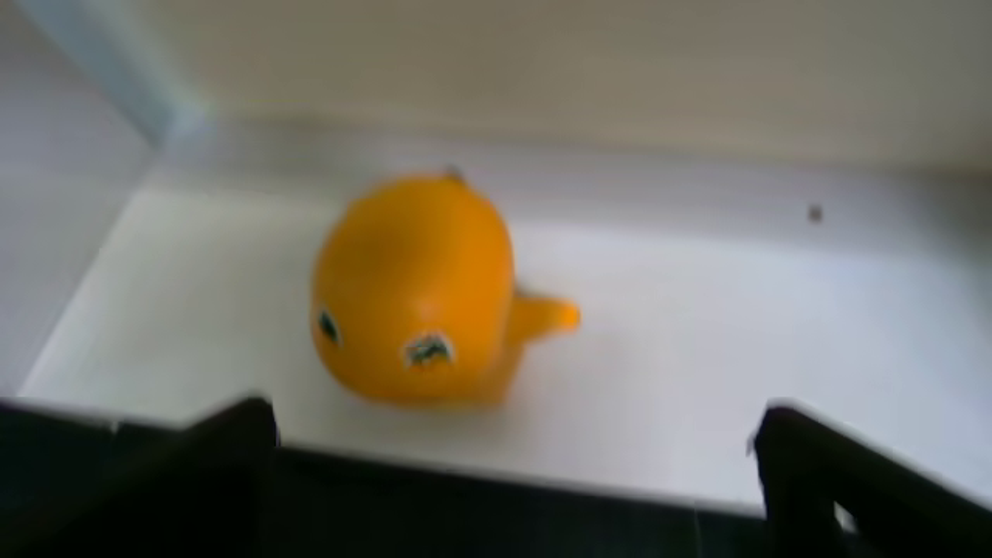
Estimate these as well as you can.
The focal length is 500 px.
claw tip to the orange plush toy at (414, 292) distance (millimeters):
58
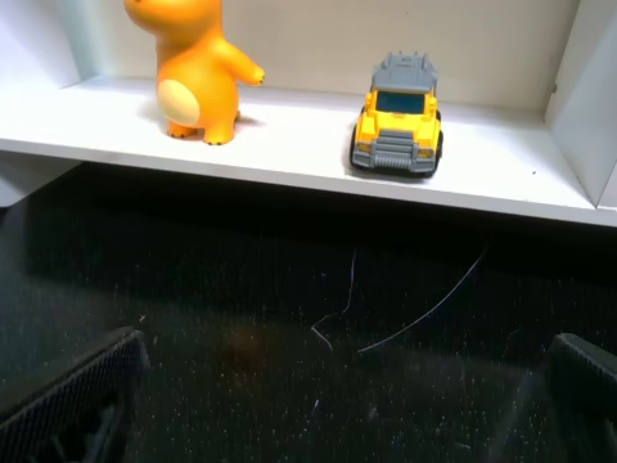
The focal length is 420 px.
claw tip to the yellow truck distance (millimeters):
211
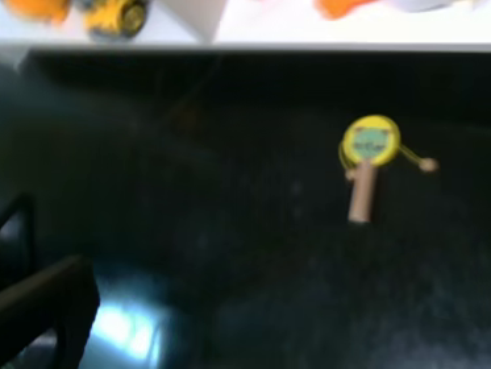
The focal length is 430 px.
claw tip to the rattle drum at (367, 165) distance (millimeters):
304
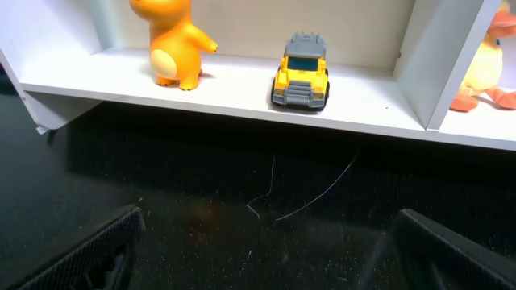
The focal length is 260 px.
claw tip to the yellow truck distance (millimeters):
212
